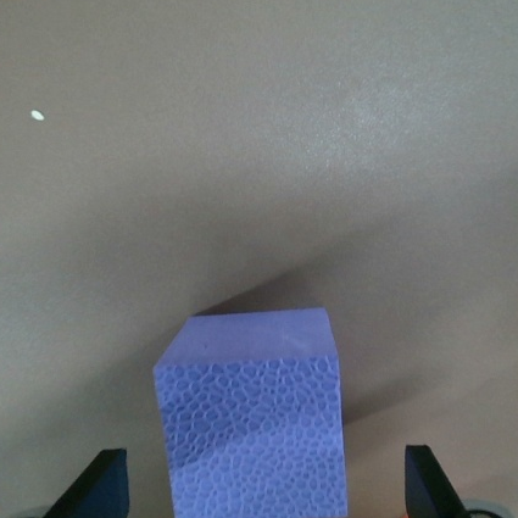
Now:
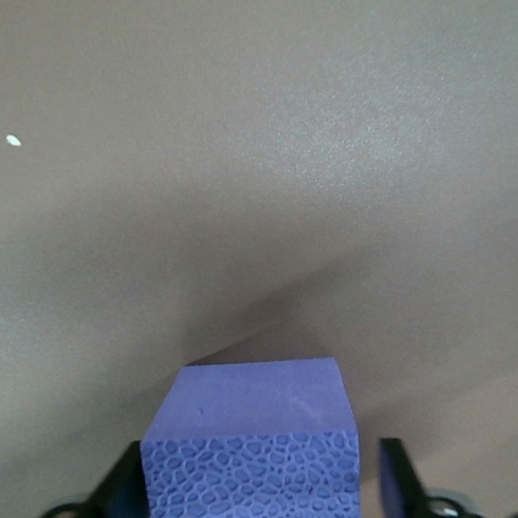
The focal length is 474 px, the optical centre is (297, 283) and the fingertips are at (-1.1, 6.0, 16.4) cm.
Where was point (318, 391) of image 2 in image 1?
[308, 331]
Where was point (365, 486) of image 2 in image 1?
[354, 425]
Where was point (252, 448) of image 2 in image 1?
[248, 371]
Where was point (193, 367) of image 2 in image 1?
[199, 317]
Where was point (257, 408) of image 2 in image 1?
[254, 343]
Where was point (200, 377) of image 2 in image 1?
[205, 323]
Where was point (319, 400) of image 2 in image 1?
[308, 337]
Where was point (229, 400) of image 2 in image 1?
[230, 338]
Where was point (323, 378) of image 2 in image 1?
[313, 322]
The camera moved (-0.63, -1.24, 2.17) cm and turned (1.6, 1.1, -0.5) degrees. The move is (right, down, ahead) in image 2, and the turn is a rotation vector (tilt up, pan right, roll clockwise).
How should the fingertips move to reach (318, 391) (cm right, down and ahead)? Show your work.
Same point in image 1: (308, 331)
Lens distortion: small
With the camera's turn undone = (308, 331) rotated by (-1.6, -1.1, 0.5) degrees = (298, 344)
Shift in y = 344 - 391 = -47 px
Pixels from centre = 344 - 283 = 61 px
Depth = (focal length × move down - pixels from centre × move ahead) / shift = (474 × (-1.24) - 61 × 2.17) / (-47) = (-587.76 - 132.37) / (-47) = -720.13 / (-47) = 15.3 cm
Right of the camera = (x - centre x) × depth / focal length = (318 - 297) × 15.3 / 474 = 0.7 cm
Down from the camera = (y - centre y) × depth / focal length = (391 - 283) × 15.3 / 474 = 3.5 cm
Offset = (right, down, depth) - fingertips = (0.7, 3.5, 15.3) - (-1.1, 6.0, 16.4) = (1.8, -2.5, -1.1) cm
If I closed now, would that point be between the fingertips? no
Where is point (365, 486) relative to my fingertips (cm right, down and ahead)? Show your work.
Same point in image 1: (354, 425)
Lens distortion: small
With the camera's turn undone = (354, 425) rotated by (-1.6, -1.1, 0.5) degrees = (344, 440)
Shift in y = 440 - 486 = -46 px
Pixels from centre = 440 - 283 = 157 px
Depth = (focal length × move down - pixels from centre × move ahead) / shift = (474 × (-1.24) - 157 × 2.17) / (-46) = (-587.76 - 340.69) / (-46) = -928.45 / (-46) = 20.2 cm
Right of the camera = (x - centre x) × depth / focal length = (365 - 297) × 20.2 / 474 = 2.9 cm
Down from the camera = (y - centre y) × depth / focal length = (486 - 283) × 20.2 / 474 = 8.7 cm
Offset = (right, down, depth) - fingertips = (2.9, 8.7, 20.2) - (-1.1, 6.0, 16.4) = (4.0, 2.7, 3.8) cm
If I closed now, would that point be between the fingertips? no
